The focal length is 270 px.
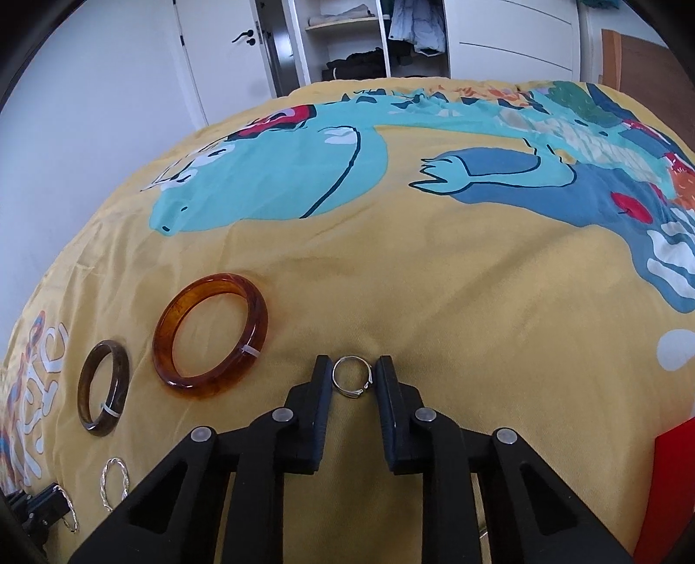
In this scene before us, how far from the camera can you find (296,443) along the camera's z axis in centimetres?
7.0

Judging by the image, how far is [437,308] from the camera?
0.122m

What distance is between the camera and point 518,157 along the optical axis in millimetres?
209

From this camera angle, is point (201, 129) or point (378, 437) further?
point (201, 129)

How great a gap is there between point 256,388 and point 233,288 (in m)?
0.063

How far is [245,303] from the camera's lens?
0.141 m

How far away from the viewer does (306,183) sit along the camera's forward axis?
0.221 m

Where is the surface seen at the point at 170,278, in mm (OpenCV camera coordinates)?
(-135, -13, 164)

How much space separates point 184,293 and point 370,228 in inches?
4.91

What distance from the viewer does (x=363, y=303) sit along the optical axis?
0.430ft

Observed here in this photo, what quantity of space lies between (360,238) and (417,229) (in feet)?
0.117

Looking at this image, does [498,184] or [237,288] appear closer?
[237,288]

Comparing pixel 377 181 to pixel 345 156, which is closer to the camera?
pixel 377 181

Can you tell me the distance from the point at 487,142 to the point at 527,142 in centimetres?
6.5

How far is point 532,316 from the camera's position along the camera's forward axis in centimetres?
10.7

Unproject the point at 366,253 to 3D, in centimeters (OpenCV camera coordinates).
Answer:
(0.7, -2.4, 15.1)

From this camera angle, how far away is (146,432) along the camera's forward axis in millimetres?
97
